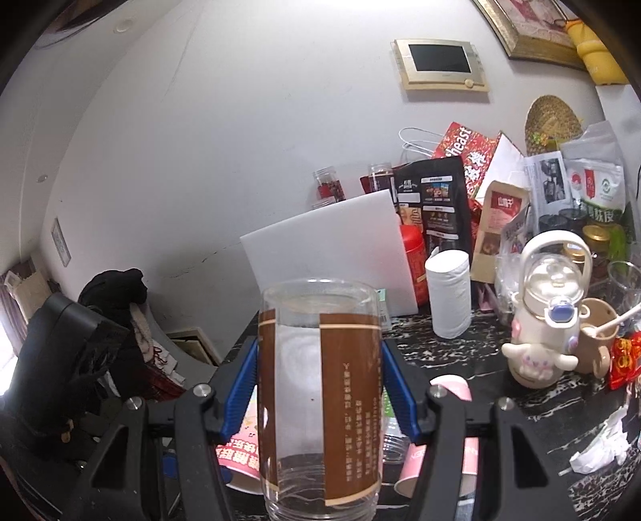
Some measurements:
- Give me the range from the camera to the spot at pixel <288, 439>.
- 3.1 in, roughly.
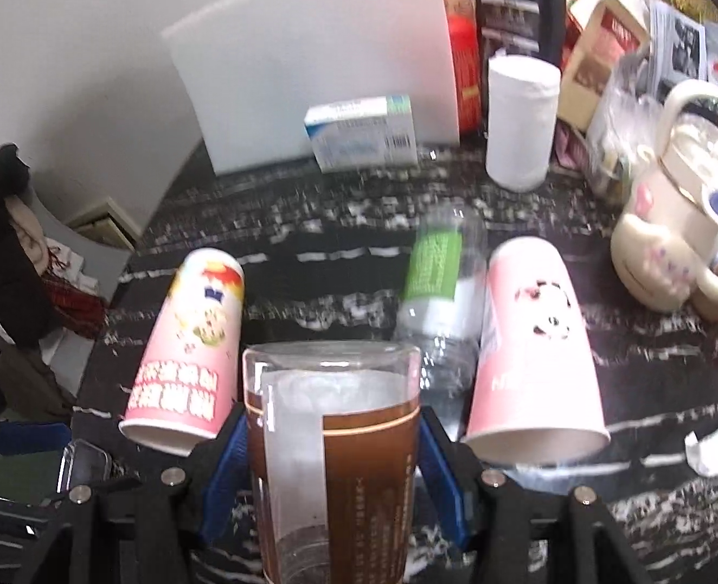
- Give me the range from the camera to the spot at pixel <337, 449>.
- 3.2 in, roughly.
